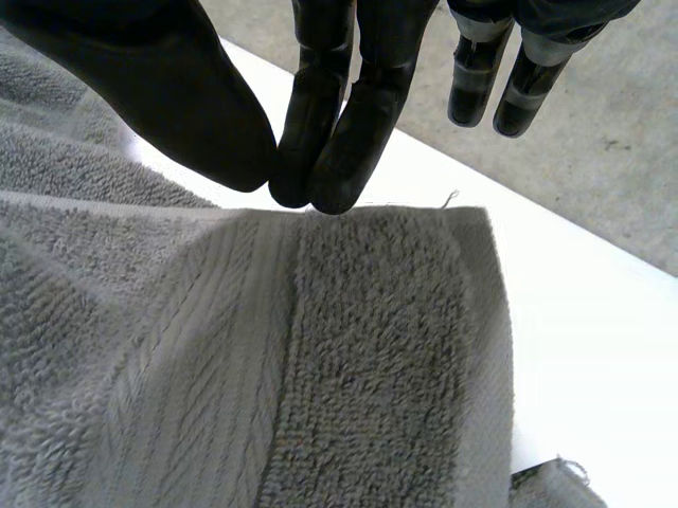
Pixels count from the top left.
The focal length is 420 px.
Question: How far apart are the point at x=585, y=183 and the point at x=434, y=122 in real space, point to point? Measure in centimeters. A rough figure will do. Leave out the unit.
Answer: 22

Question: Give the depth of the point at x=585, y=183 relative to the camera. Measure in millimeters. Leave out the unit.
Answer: 543

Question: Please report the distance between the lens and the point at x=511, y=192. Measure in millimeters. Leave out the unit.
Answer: 576

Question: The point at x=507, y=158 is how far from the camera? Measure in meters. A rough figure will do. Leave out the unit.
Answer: 0.58

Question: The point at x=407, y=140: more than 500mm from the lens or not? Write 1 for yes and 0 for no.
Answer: 1

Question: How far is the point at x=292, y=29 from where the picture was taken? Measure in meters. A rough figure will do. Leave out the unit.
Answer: 0.67

